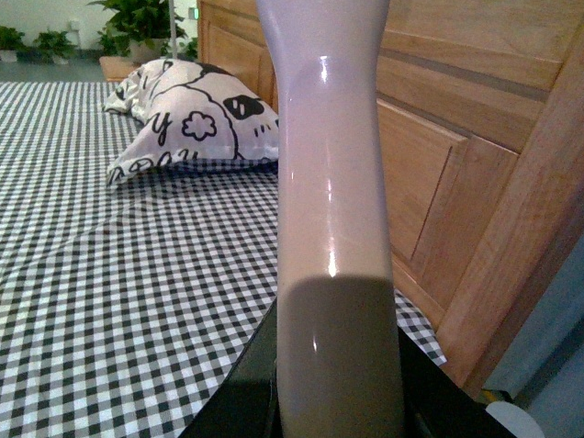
(1) Which is closer to where the photo was taken from, the glossy pale handle at <332, 182> or the spot at <154, 154>?
Solution: The glossy pale handle at <332, 182>
(2) Depth estimate for the spot at <95, 390>, please.
Solution: Roughly 35.9cm
(3) Determine whether the spot at <105, 143> is located at a distance greater than 190cm from the camera. (yes/no)
Solution: No
(4) I'm trying to tell which is farther from the camera, the spot at <443, 116> or the spot at <381, 349>.
Solution: The spot at <443, 116>
(5) The spot at <105, 143> from the glossy pale handle at <332, 182>, distance?
Solution: Roughly 93.3cm
(6) Let me know the depth of the spot at <491, 94>.
Solution: Roughly 39.9cm
(7) Quick one: depth of the spot at <142, 251>?
Solution: Roughly 54.9cm
